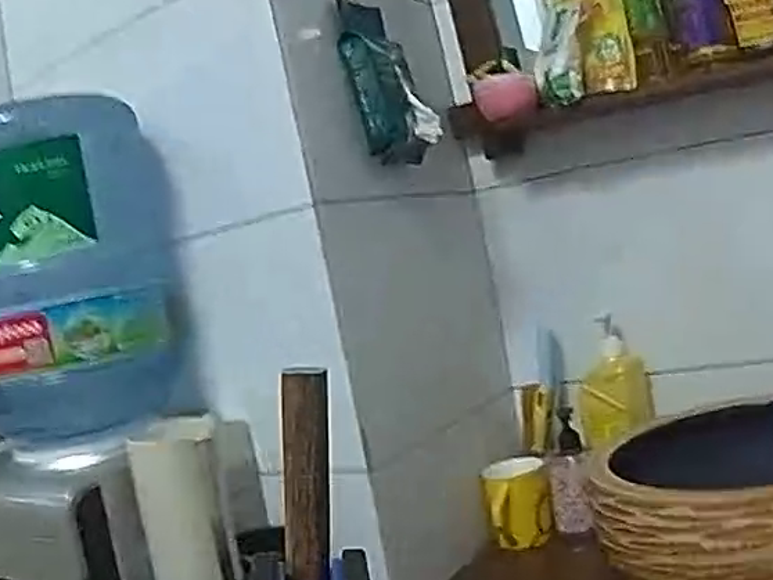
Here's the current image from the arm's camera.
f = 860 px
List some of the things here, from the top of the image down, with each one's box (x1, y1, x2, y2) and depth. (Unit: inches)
1. pink cup: [471, 72, 537, 122]; 41.5 in
2. yellow pump bottle: [578, 314, 654, 450]; 41.9 in
3. yellow mug: [481, 457, 553, 551]; 41.7 in

